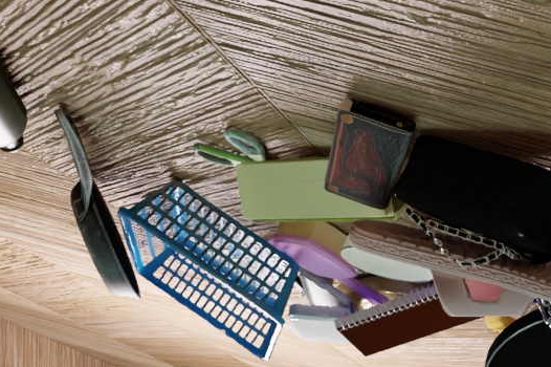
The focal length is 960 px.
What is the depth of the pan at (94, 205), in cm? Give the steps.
Edge pixels: (55, 109), (133, 297)
Physical size across the view: about 26.3 cm
Size in the image = sqrt((133 - 55)^2 + (297 - 109)^2) = 204 px
Depth = focal length * physical size / size in the image = 960 * 26.3 / 204 = 123.8 cm
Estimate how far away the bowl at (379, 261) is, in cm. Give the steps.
Edge pixels: (342, 246), (430, 281)
Physical size across the view: about 11.5 cm
Size in the image = sqrt((430 - 342)^2 + (281 - 246)^2) = 95 px
Depth = focal length * physical size / size in the image = 960 * 11.5 / 95 = 116.2 cm
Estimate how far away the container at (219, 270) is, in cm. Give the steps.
Edge pixels: (120, 208), (283, 322)
Physical size across the view: about 28.5 cm
Size in the image = sqrt((283 - 120)^2 + (322 - 208)^2) = 199 px
Depth = focal length * physical size / size in the image = 960 * 28.5 / 199 = 137.5 cm
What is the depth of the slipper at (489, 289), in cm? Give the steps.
Edge pixels: (464, 280), (525, 261)
Physical size across the view: about 7.9 cm
Size in the image = sqrt((525 - 464)^2 + (280 - 261)^2) = 64 px
Depth = focal length * physical size / size in the image = 960 * 7.9 / 64 = 118.5 cm
